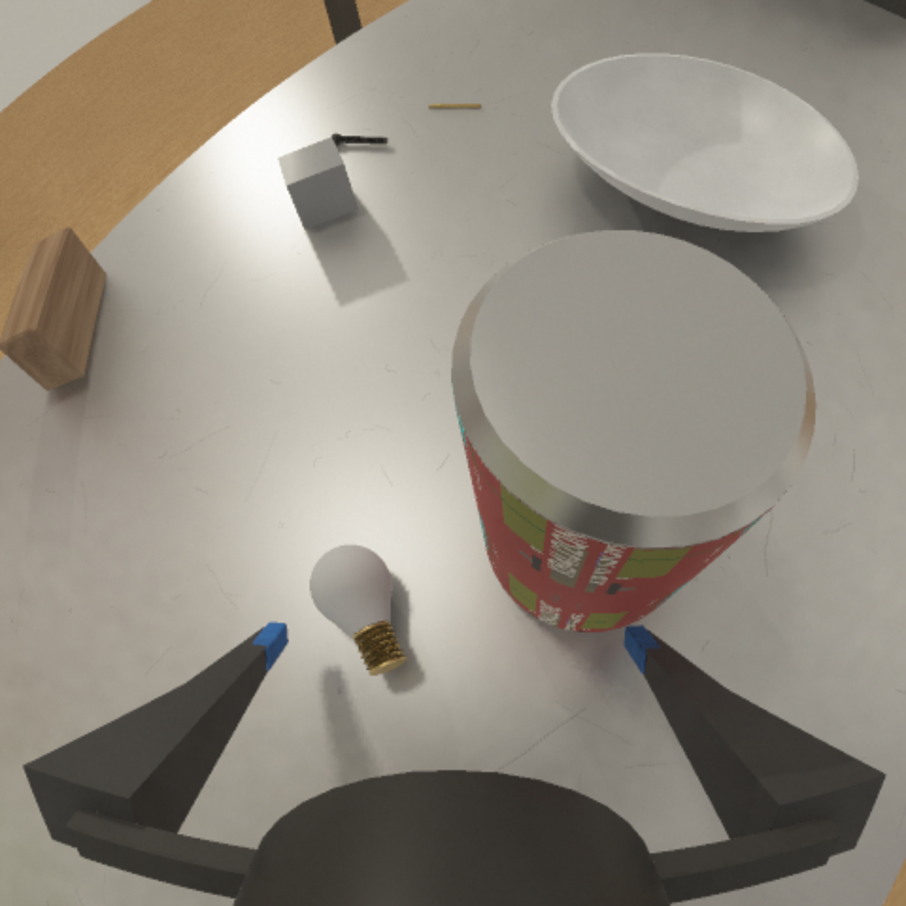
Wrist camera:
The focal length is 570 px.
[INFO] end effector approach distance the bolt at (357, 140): 7.0 inches
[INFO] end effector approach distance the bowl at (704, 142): 5.8 inches
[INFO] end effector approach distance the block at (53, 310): 3.5 inches
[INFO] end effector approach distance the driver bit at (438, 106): 7.6 inches
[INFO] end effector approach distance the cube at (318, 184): 4.8 inches
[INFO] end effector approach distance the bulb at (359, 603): 0.4 inches
